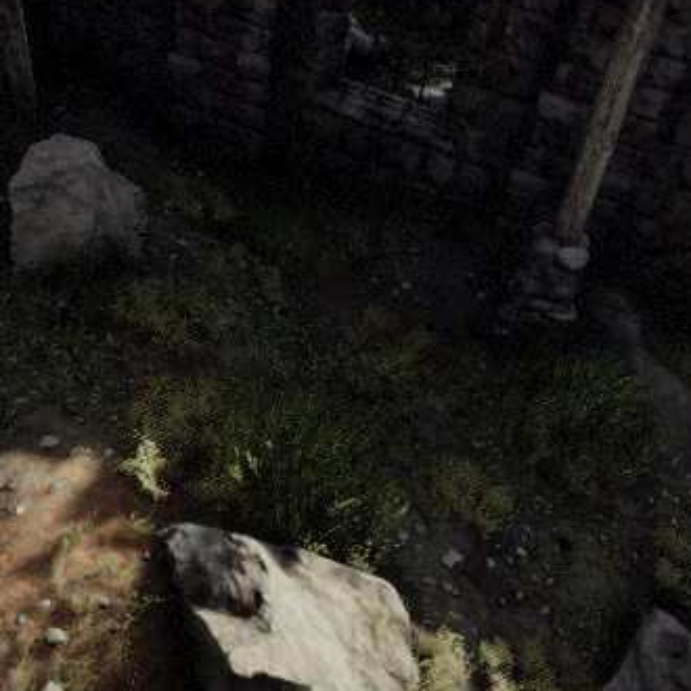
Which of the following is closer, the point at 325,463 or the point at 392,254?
the point at 325,463

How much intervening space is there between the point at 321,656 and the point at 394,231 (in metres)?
6.14

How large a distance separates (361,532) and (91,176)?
13.7ft

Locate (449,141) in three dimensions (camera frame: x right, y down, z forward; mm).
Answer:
(1355, -2662, 8696)

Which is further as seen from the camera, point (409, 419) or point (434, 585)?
point (409, 419)

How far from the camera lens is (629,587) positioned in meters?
5.73

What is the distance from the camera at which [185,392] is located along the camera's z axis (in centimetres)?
518

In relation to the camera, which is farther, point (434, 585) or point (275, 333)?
point (275, 333)

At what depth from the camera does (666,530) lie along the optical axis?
234 inches

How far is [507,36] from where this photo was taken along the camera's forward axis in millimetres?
7741

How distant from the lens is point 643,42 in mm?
5699

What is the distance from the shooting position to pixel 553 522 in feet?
19.8

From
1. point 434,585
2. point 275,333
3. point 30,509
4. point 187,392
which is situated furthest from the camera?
point 275,333

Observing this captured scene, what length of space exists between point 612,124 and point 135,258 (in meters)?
4.74

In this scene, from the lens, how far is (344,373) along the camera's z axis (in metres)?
6.43

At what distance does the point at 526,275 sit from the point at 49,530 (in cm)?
514

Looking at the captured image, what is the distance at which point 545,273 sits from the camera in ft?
23.2

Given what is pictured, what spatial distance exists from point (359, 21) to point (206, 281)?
37.8 feet

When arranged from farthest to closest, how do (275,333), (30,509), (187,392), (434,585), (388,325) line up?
(388,325) → (275,333) → (187,392) → (434,585) → (30,509)

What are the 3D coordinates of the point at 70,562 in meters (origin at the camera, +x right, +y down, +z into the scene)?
(-1.70, 1.34, 4.17)

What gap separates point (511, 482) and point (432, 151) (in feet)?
15.1

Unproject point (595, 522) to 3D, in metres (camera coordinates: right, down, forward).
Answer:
(2.26, 1.59, 6.03)

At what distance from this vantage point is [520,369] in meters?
7.07
